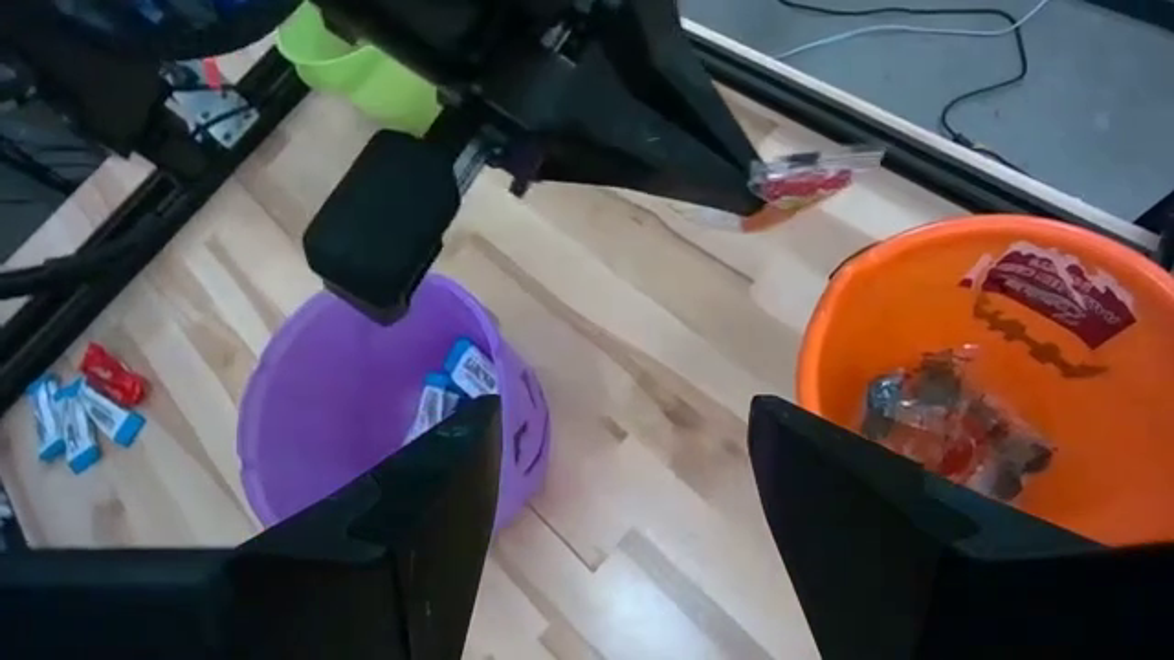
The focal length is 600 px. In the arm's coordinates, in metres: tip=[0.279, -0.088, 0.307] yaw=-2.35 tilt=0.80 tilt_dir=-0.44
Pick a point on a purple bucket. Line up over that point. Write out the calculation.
Purple bucket: at (336, 384)
Spot straight below the gripper: (756, 525)
Error right in the picture ≈ -0.274 m
Error up in the picture ≈ 0.095 m
Picture right, in the arm's axes = (cos(yaw), sin(yaw)) = (cos(-2.35), sin(-2.35)) = (-0.703, -0.711)
Picture up, in the arm's axes = (-sin(yaw), cos(yaw)) = (0.711, -0.703)
Move = error right · picture right + error up · picture up = -0.274 · (-0.703, -0.711) + 0.095 · (0.711, -0.703) = (0.260, 0.128) m
Goal = tip + move = (0.279, -0.088) + (0.260, 0.128) = (0.539, 0.040) m
Length of the move = √(0.260² + 0.128²) = 0.290 m
Lined up to begin with (within 0.02 m)? 0.290 ≥ 0.02, so no
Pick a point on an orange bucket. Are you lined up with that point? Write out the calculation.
Orange bucket: at (1017, 285)
Spot straight below the gripper: (756, 525)
Error right in the picture ≈ 0.148 m
Error up in the picture ≈ 0.109 m
Picture right, in the arm's axes = (cos(yaw), sin(yaw)) = (cos(-2.35), sin(-2.35)) = (-0.703, -0.711)
Picture up, in the arm's axes = (-sin(yaw), cos(yaw)) = (0.711, -0.703)
Move = error right · picture right + error up · picture up = 0.148 · (-0.703, -0.711) + 0.109 · (0.711, -0.703) = (-0.027, -0.182) m
Goal = tip + move = (0.279, -0.088) + (-0.027, -0.182) = (0.252, -0.270) m
Length of the move = √((-0.027)² + (-0.182)²) = 0.184 m
Lined up (within 0.02 m)? 0.184 ≥ 0.02, so no
